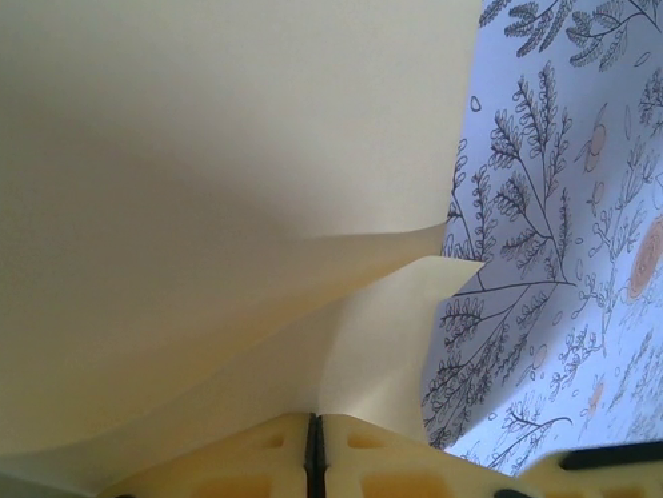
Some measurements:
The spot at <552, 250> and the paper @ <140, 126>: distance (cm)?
12.9cm.
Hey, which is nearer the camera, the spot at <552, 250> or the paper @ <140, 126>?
The paper @ <140, 126>.
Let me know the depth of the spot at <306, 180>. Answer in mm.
76mm.
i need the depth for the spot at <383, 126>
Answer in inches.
3.3in.
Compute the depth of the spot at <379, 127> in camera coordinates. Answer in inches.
3.3in.
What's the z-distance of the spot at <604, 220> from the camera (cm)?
17.6cm.
